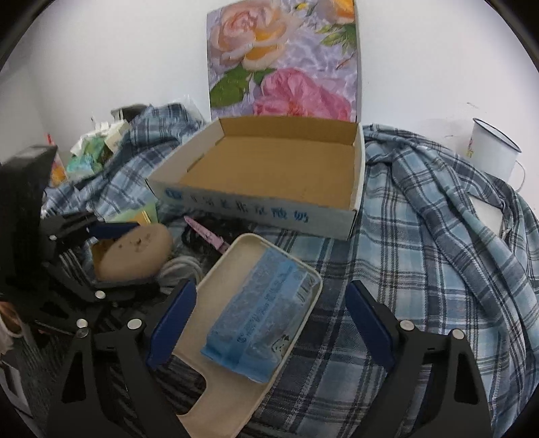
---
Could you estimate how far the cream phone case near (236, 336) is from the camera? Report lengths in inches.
Approx. 3.6 inches

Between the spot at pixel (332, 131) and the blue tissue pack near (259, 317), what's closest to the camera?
The blue tissue pack near (259, 317)

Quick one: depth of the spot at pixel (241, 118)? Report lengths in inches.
Approx. 12.1 inches

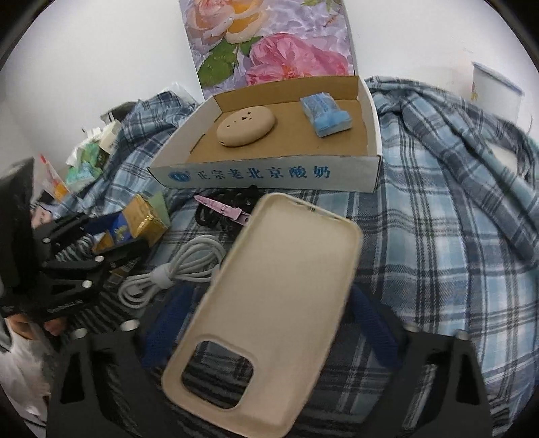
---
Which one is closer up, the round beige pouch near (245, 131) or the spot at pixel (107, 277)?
The spot at pixel (107, 277)

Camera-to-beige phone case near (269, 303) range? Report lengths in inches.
Approx. 4.1 inches

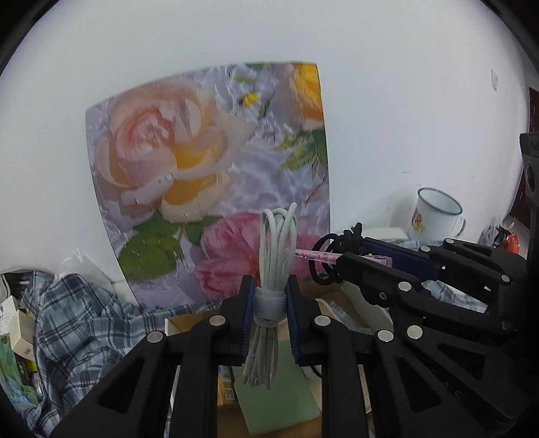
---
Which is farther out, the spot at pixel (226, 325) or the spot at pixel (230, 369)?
The spot at pixel (230, 369)

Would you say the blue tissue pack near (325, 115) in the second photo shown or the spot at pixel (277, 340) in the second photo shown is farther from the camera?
The blue tissue pack near (325, 115) in the second photo shown

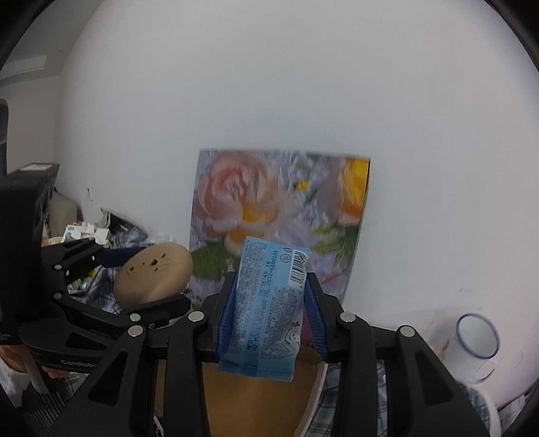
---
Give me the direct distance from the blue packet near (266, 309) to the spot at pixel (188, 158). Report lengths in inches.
Approx. 14.8 inches

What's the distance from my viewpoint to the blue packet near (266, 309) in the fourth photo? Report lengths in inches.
Approx. 4.0 inches

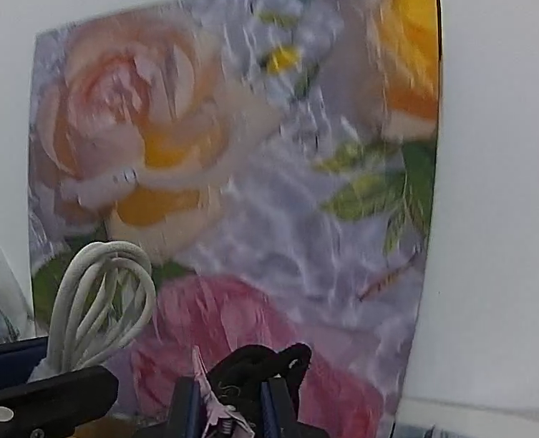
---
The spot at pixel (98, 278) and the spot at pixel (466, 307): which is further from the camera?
The spot at pixel (466, 307)

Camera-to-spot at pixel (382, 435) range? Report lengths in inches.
Approx. 9.2 inches

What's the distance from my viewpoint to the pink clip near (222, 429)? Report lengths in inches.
Approx. 4.1 inches

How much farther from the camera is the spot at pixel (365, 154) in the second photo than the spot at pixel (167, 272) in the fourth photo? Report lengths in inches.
1.4 inches

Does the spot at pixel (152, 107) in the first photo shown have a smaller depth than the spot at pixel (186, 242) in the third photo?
Nope

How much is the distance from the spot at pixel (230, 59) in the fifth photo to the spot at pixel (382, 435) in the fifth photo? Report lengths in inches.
Approx. 9.4 inches

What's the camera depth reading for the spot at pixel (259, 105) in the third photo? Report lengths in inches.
Approx. 7.8 inches

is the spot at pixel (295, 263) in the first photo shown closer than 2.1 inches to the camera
Nope

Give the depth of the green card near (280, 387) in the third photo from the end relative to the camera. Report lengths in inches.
Approx. 6.0 inches

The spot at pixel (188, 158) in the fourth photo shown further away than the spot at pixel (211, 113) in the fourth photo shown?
Yep

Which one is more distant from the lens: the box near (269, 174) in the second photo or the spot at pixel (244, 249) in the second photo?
The box near (269, 174) in the second photo

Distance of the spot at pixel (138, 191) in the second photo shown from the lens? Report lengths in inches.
Approx. 10.9 inches

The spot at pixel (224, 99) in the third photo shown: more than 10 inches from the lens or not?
Nope

